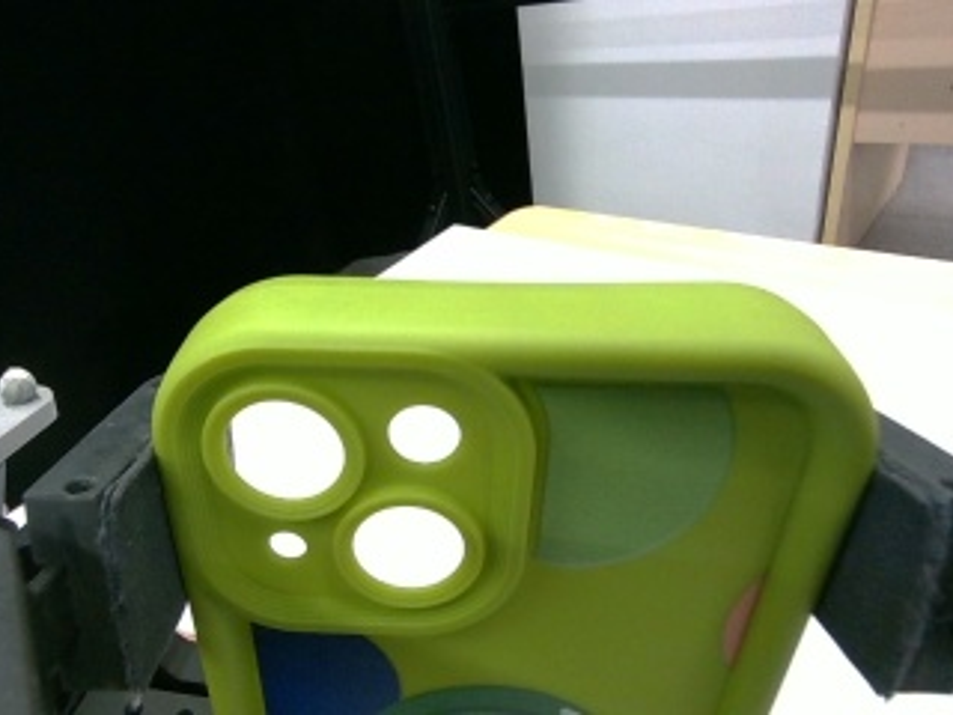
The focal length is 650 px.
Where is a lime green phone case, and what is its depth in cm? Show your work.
Location: (531, 507)
Endpoints: (168, 496), (856, 496)
Size in the image = 856 − 168 = 688 px
Physical size ≈ 7.9 cm
Distance from the camera = focal length × physical size / size in the image = 650 × 7.9 / 688 = 7.5 cm
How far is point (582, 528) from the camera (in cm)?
7.7
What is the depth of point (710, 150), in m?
1.408
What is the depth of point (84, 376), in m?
1.193
